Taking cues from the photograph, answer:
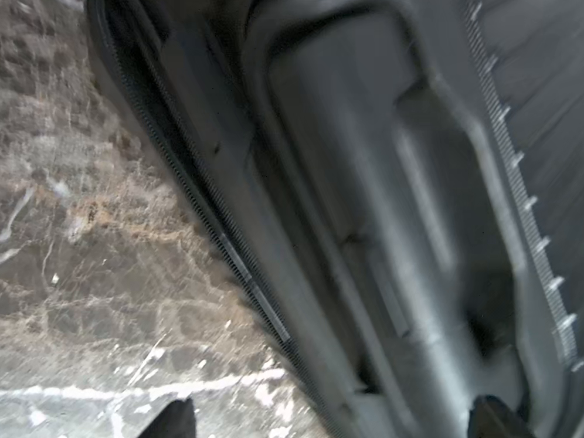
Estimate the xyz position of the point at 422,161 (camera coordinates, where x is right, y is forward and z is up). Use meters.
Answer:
(0.042, 0.123, 0.018)

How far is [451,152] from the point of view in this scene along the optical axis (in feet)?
0.40

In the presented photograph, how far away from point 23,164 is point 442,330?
0.25 metres

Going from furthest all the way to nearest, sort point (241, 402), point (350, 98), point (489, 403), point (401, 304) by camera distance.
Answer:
point (241, 402), point (401, 304), point (350, 98), point (489, 403)

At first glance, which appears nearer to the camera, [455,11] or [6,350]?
[455,11]

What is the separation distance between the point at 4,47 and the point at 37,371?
0.18 meters

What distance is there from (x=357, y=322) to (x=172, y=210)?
193 millimetres

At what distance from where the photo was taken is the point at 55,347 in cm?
26.4

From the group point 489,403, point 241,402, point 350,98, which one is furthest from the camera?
point 241,402

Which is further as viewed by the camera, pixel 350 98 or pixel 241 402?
pixel 241 402

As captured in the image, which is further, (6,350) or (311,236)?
(6,350)

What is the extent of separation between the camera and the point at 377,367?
0.15 meters

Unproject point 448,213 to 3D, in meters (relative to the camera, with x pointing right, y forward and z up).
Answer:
(0.054, 0.130, 0.002)

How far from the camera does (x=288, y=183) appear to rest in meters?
0.14

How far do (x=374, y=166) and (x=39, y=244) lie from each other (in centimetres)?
22.9

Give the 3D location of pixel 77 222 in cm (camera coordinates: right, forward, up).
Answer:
(-13.5, 26.8, -0.1)

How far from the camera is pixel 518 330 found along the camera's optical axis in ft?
0.46

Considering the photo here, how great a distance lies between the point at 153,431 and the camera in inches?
3.35

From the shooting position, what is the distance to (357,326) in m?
0.14

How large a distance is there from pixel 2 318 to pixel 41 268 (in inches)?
1.23

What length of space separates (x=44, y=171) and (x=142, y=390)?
15.0cm

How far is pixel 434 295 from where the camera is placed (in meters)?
0.13

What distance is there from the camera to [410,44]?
0.11 m
